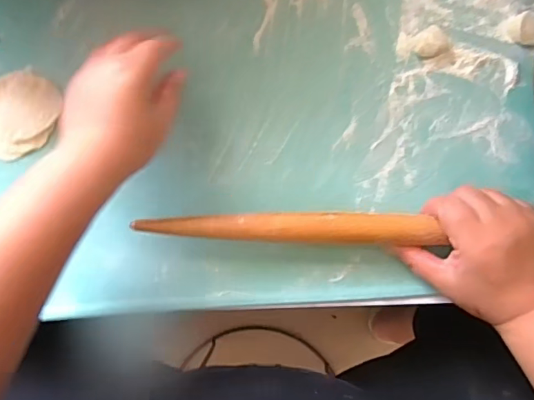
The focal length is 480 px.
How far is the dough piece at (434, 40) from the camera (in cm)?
41.3
